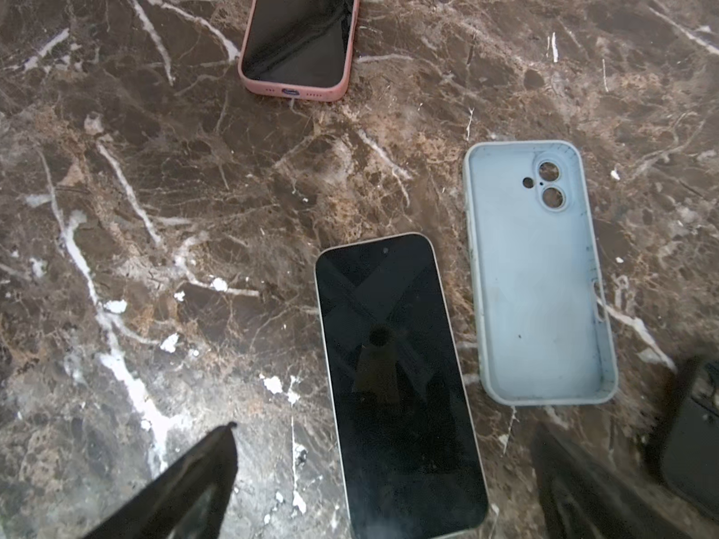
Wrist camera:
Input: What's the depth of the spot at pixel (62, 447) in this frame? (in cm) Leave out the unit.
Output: 17.2
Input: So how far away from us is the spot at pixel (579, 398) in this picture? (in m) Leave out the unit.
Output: 0.158
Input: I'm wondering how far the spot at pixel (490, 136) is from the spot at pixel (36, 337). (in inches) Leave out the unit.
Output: 11.7
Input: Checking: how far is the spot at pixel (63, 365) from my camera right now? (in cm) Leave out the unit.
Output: 18.1
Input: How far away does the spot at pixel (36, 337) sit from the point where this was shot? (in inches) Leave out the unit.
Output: 7.3
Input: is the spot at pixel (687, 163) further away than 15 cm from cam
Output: yep
